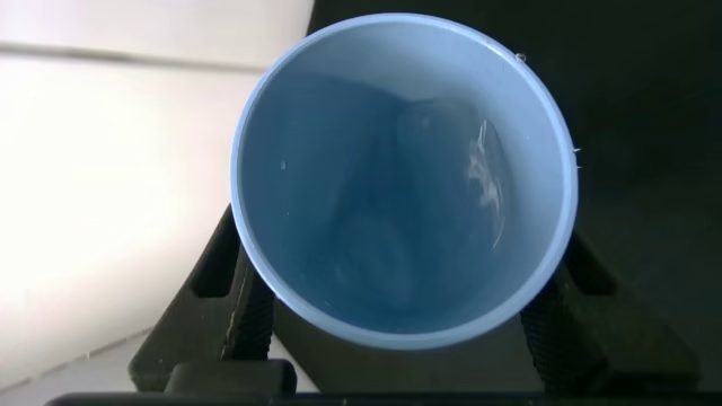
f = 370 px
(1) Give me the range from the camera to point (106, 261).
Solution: Around 17.0 in.
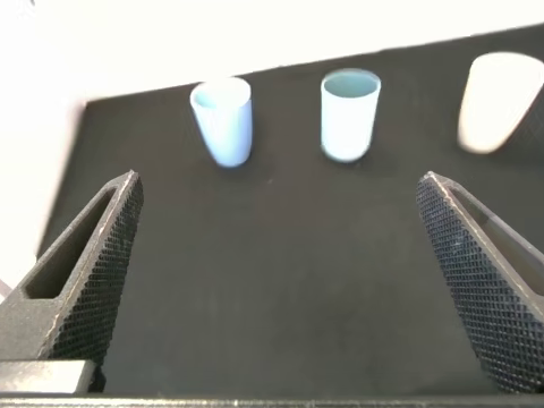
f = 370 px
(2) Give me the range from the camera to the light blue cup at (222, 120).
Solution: Around 17.6 in.
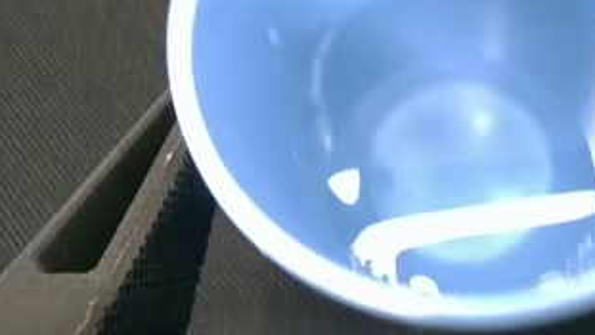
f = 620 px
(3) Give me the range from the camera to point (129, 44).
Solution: Around 8.4 in.
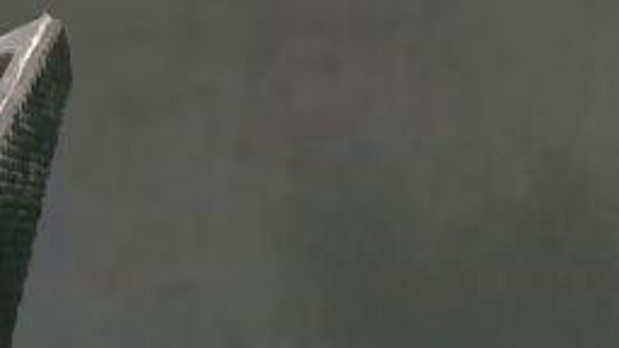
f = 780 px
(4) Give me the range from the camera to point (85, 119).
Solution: Around 14.0 in.
